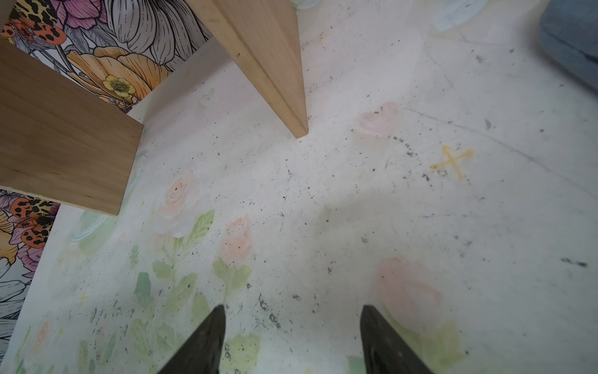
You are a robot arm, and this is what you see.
Now determine: the spot at pixel <342, 83> or the shelf leg at pixel <278, 81>, which is farther from the camera? The spot at pixel <342, 83>
From the shelf leg at pixel <278, 81>, how far is the spot at pixel <478, 143> in cm? Roughly 15.4cm
Say the depth of the spot at pixel <478, 143>. Report lengths in cm. Roughly 14.2cm
The spot at pixel <356, 263> or the spot at pixel <107, 360>, which one's closer? The spot at pixel <356, 263>
